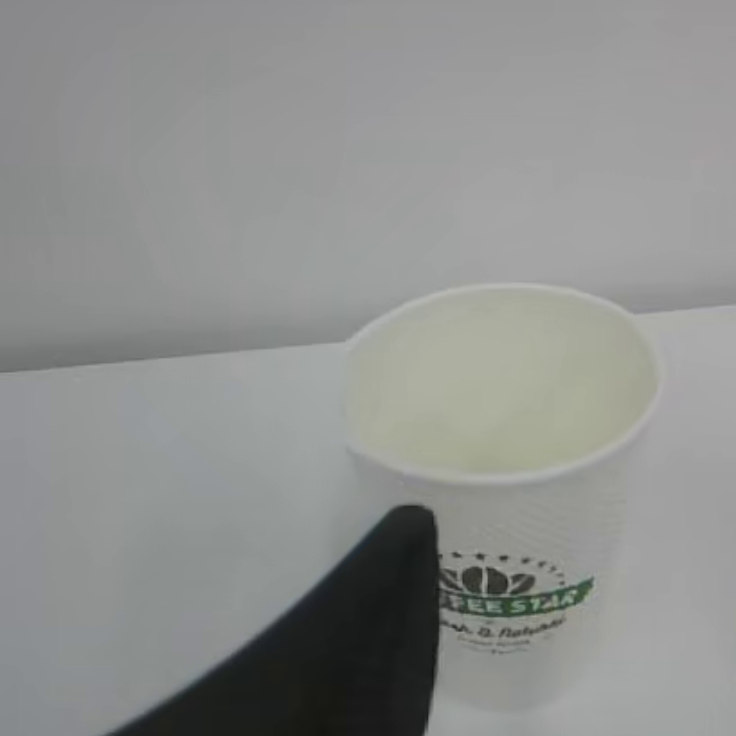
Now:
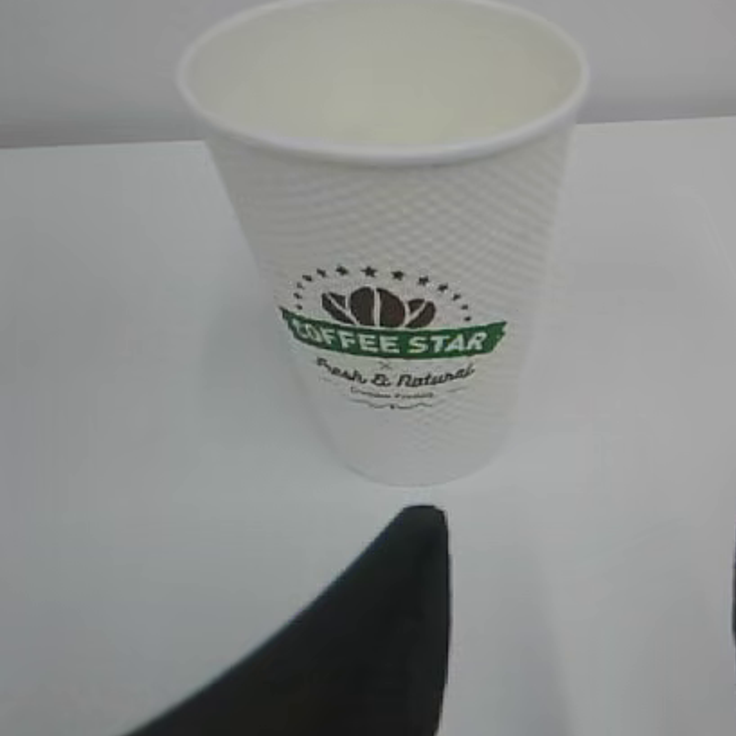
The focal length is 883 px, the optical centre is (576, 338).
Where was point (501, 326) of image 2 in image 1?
[589, 582]
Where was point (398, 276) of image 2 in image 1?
[504, 558]
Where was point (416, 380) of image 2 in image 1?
[515, 632]
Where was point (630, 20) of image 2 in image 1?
[690, 226]
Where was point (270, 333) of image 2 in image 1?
hidden
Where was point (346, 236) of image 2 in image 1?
[462, 532]
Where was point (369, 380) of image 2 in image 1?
[475, 632]
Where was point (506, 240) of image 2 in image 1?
[595, 521]
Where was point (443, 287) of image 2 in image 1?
[542, 563]
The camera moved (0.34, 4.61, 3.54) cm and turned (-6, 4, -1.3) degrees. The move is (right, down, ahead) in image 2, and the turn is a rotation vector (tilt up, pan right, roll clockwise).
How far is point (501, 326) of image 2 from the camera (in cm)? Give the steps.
Match in image 1: (589, 582)
Lens distortion: small
Corrected for the turn = (589, 582) rotated by (6, -4, 1.3) degrees = (523, 485)
Disparity in y = 485 - 326 = 159 px
Pixels from centre = 485 - 338 = 147 px
Depth = (focal length × move down - pixels from centre × move ahead) / disparity = (883 × 4.61 - 147 × 3.54) / 159 = (4070.63 - 520.38) / 159 = 3550.25 / 159 = 22.3 cm
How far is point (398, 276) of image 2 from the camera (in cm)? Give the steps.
Match in image 1: (504, 558)
Lens distortion: small
Corrected for the turn = (504, 558) rotated by (6, -4, 1.3) degrees = (440, 461)
Disparity in y = 461 - 276 = 185 px
Pixels from centre = 461 - 338 = 123 px
Depth = (focal length × move down - pixels from centre × move ahead) / disparity = (883 × 4.61 - 123 × 3.54) / 185 = (4070.63 - 435.42) / 185 = 3635.21 / 185 = 19.6 cm
